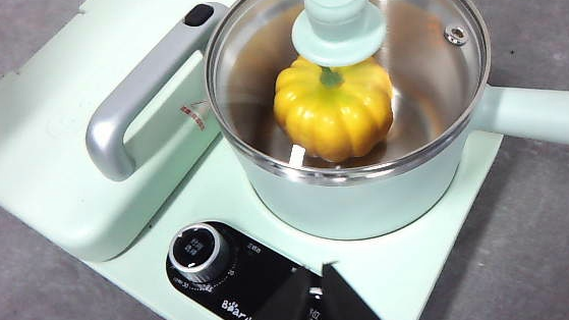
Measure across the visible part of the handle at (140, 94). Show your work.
Physical size ≈ 12.1 cm
Edges: (98, 168), (188, 12)
Size in pixels = √((188 − 98)² + (168 − 12)²) = 180 px
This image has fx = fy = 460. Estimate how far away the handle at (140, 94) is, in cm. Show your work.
Depth = focal length × physical size / size in pixels = 460 × 12.1 / 180 = 30.9 cm
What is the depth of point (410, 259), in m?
0.286
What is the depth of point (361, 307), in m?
0.096
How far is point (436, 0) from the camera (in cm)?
26.6
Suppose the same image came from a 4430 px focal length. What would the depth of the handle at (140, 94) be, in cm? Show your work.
Depth = focal length × physical size / size in pixels = 4430 × 12.1 / 180 = 297.8 cm
